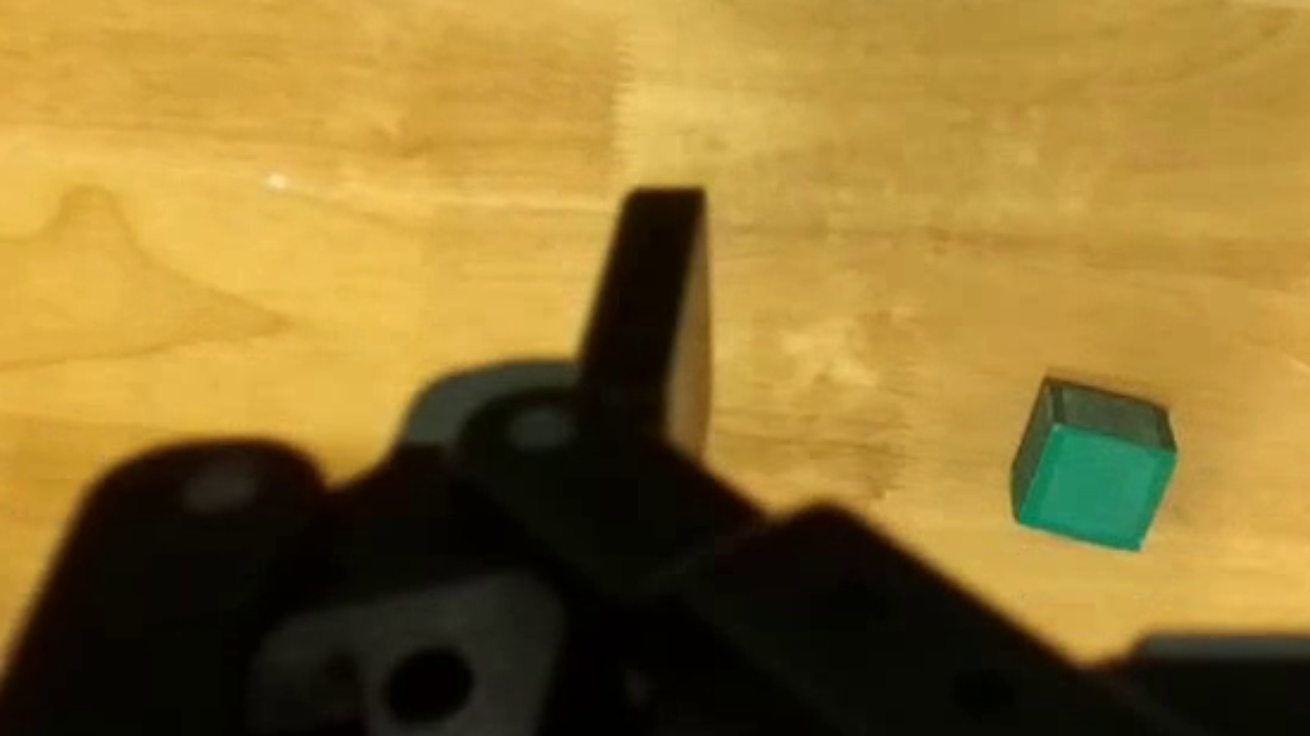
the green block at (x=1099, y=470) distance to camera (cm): 45
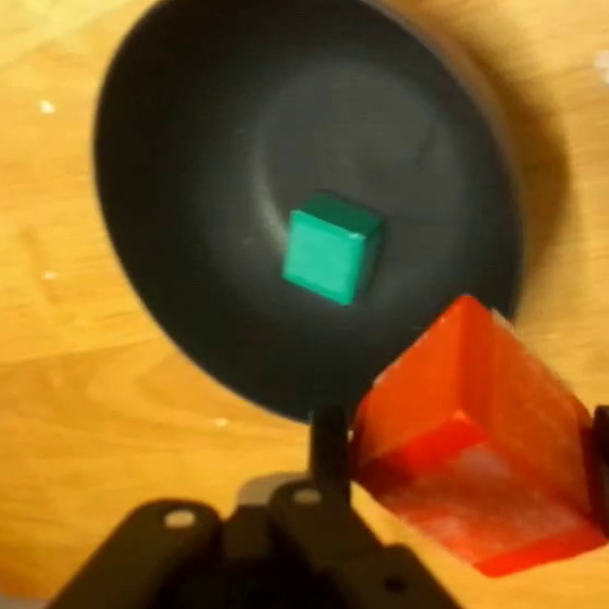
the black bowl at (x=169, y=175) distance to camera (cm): 35
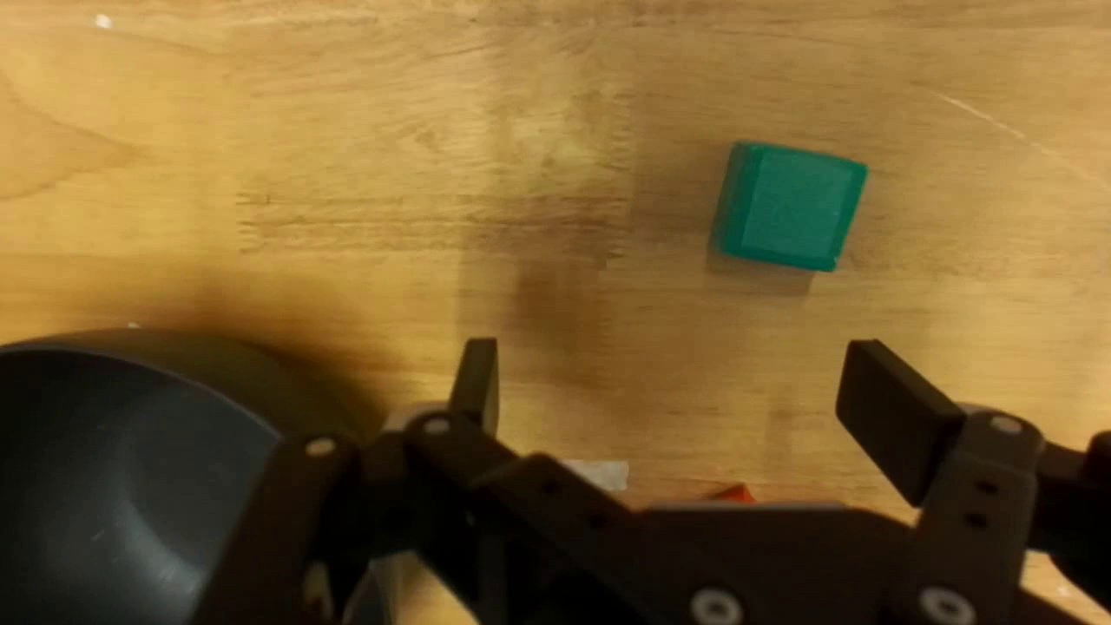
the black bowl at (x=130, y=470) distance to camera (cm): 26
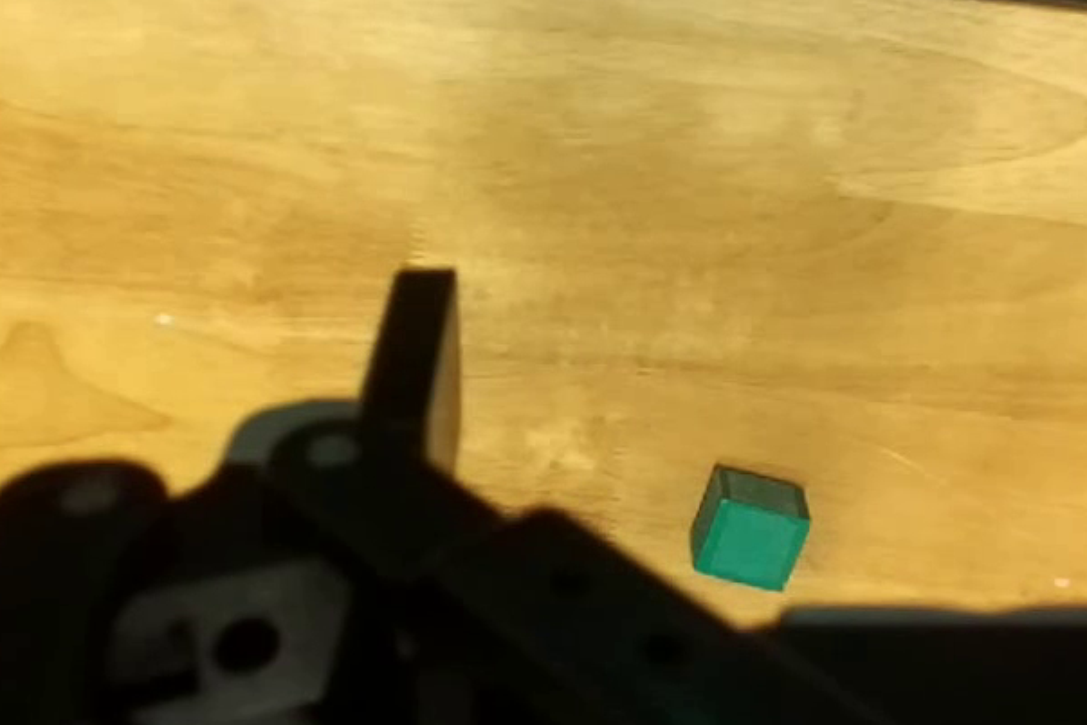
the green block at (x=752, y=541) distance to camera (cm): 48
